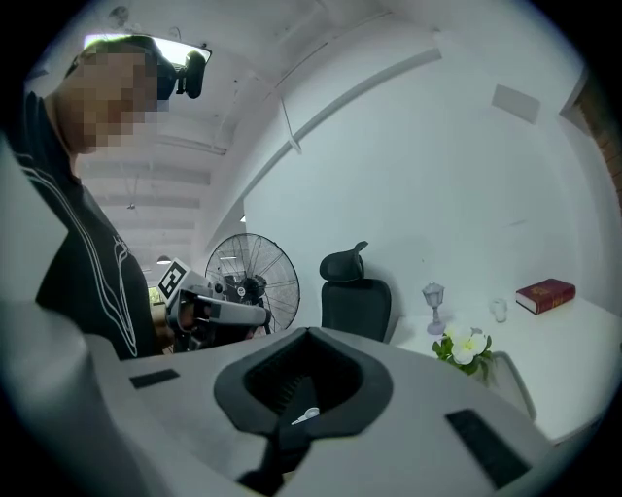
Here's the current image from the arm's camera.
1. is the spot at <363, 235> more distant from the lens than the spot at <401, 328>
Write 1 for yes and 0 for no.
1
2. How far is the spot at <244, 329> from where the picture was taken?
Its depth is about 17.7 centimetres.
3. Estimate the camera's range to the spot at <364, 246>.
Roughly 57.7 centimetres.
4. Is the spot at <323, 294> out past 60 centimetres from the camera? Write 1 for yes and 0 for no.
1
5. Depth check: is the spot at <219, 215> in front of the spot at <428, 218> from the camera's point of view? Write 1 for yes and 0 for no.
0
